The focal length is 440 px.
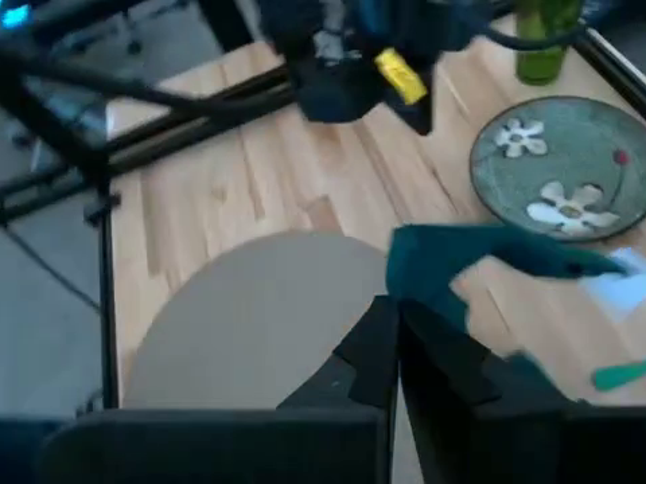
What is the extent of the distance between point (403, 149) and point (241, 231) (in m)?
0.246

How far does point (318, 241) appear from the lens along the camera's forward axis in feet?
1.827

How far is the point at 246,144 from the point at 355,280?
0.965 ft

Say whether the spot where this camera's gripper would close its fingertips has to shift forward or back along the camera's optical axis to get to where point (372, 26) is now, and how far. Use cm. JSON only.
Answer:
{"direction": "forward", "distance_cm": 19.8}

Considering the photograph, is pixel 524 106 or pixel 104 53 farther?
pixel 104 53

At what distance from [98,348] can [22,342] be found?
140.7cm

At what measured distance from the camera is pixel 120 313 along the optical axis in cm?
58.8

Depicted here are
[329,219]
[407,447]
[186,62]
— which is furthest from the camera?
[186,62]

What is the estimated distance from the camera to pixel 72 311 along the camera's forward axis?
1697 mm

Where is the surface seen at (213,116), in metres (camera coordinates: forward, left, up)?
(0.683, 0.166, 0.193)

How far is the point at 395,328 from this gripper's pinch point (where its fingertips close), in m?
0.025

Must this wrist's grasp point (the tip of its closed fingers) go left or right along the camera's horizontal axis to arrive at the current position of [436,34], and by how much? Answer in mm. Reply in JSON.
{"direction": "right", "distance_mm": 62}

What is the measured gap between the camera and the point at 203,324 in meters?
0.545

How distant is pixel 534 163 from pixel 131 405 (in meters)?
0.560

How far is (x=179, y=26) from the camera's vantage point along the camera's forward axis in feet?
8.390

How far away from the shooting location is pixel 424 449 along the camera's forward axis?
8.0cm

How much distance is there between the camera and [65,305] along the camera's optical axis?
1720mm

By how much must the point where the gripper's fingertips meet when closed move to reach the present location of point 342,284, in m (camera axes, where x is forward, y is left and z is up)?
(0.411, -0.005, -0.032)

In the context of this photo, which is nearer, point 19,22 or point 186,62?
point 19,22

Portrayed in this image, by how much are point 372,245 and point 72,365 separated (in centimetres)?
146.6

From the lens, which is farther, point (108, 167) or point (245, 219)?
point (108, 167)

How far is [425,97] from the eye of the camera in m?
0.361

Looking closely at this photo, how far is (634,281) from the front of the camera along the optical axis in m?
0.426

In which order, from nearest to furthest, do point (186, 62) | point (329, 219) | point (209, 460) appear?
point (209, 460)
point (329, 219)
point (186, 62)

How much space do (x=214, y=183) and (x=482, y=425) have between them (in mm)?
635

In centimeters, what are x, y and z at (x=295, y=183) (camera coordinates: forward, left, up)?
(61.2, 3.7, 8.1)

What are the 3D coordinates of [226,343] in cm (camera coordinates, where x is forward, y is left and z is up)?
(52.5, 11.2, -12.0)
